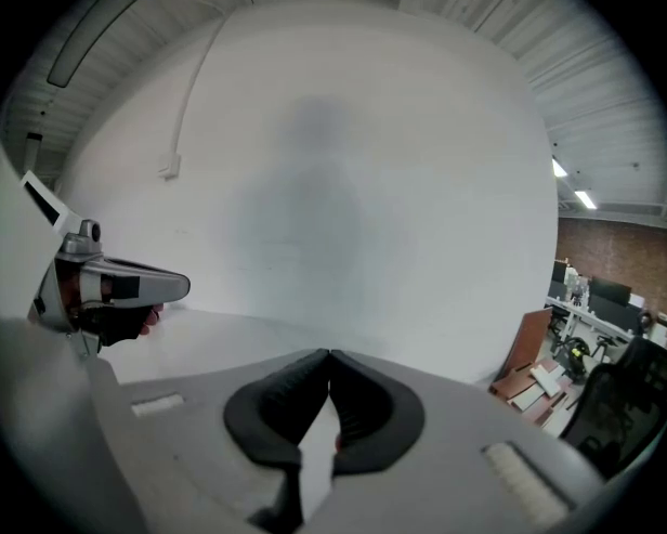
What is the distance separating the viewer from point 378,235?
1.595 ft

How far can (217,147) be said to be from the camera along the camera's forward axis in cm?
42.4

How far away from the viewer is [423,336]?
21.72 inches

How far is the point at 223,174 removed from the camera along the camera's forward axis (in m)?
0.45

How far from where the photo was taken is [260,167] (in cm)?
44.5

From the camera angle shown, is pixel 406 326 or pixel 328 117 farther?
pixel 406 326

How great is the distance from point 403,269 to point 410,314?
6.73 inches

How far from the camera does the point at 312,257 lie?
0.50 meters

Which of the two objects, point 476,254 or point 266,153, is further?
point 476,254

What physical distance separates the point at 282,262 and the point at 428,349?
0.65m

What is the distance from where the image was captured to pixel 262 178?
45.2cm

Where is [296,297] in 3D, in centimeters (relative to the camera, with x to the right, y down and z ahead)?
(-12.3, 10.0, 52.3)

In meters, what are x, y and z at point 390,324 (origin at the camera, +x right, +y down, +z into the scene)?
(0.201, 0.202, 0.540)

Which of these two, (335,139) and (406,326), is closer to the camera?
(335,139)

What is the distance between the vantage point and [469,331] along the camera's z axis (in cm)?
55.3

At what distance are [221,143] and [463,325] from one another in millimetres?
1149

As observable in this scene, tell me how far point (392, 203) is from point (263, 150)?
440mm

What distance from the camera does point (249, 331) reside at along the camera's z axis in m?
0.45

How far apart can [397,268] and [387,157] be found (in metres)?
0.35

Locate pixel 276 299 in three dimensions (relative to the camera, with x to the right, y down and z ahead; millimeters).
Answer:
(-191, 109, 525)

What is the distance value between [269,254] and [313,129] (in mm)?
421
